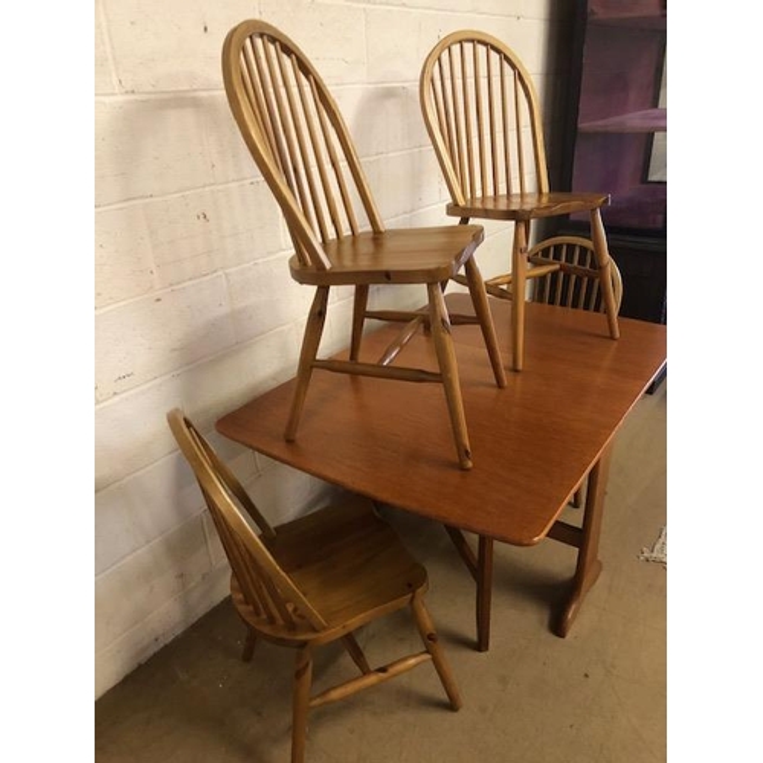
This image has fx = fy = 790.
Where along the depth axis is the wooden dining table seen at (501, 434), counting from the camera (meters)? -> Roughly 1.576 m.
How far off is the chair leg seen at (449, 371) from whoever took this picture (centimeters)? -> Roughly 146.2 cm.
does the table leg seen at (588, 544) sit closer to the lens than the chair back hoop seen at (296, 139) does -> No.
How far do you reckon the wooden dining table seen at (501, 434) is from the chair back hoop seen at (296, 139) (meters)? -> Roughly 0.732 m.
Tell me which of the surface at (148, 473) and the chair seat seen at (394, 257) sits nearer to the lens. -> The chair seat seen at (394, 257).
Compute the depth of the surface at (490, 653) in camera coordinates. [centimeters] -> Roughly 188.5 cm.
